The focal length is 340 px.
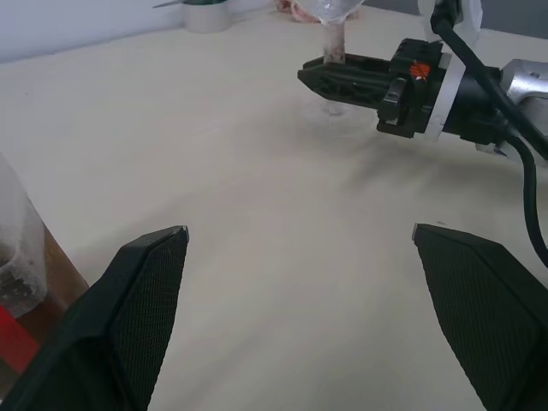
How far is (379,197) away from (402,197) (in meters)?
0.018

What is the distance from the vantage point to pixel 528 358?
0.194 ft

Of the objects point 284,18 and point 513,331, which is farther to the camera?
point 284,18

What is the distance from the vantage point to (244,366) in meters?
0.162

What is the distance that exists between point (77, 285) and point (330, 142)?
246mm

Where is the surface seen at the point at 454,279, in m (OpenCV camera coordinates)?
(0.044, 0.017, 0.082)

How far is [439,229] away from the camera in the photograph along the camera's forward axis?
9.6 cm

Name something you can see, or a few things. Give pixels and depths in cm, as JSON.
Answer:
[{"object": "bottle", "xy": [20, 273], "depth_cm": 9.6}]

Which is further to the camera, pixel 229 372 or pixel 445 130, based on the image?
pixel 445 130

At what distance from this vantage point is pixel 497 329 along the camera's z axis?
66mm

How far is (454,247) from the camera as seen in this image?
83mm

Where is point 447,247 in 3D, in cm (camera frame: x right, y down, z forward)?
(4.4, 1.0, 8.6)

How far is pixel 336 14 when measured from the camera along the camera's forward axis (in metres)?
0.220

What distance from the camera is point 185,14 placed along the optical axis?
60.8cm

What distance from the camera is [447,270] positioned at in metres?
0.085

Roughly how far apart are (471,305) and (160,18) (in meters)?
0.739

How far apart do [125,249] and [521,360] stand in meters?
0.083
